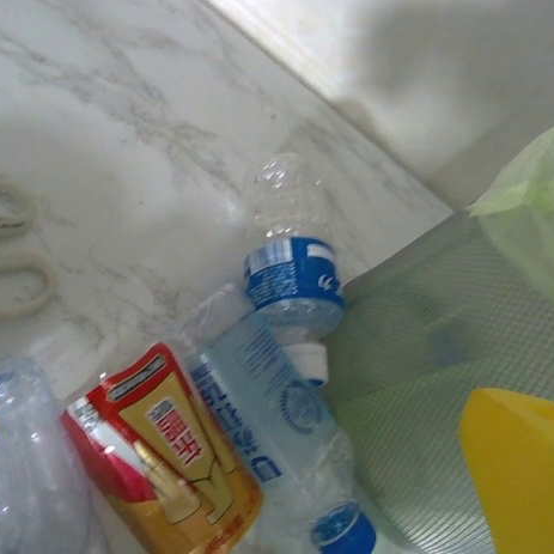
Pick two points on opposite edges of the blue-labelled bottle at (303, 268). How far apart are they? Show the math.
Actual size ≈ 5.8 cm
Endpoints: (245, 278), (335, 263)
Size in the image = √((335 - 245)² + (278 - 263)²) = 91 px
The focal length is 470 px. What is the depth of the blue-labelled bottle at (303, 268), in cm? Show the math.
Depth = focal length · actual size / size in the image = 470 · 5.8 / 91 = 30.0 cm
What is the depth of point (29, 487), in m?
0.173
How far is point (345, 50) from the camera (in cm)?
49.2
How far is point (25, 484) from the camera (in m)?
0.173
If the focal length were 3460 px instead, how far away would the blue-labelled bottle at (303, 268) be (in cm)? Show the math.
Depth = focal length · actual size / size in the image = 3460 · 5.8 / 91 = 220.5 cm
